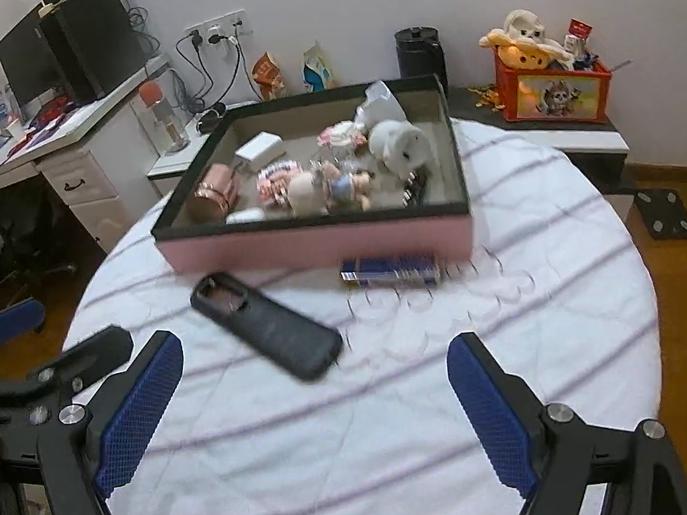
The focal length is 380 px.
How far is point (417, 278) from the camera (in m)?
0.282
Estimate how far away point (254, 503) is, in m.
0.194
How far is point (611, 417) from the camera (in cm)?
16.2
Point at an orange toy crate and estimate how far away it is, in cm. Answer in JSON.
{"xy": [542, 94], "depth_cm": 83.0}
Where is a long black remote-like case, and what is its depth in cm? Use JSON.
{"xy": [283, 335], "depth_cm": 27.5}
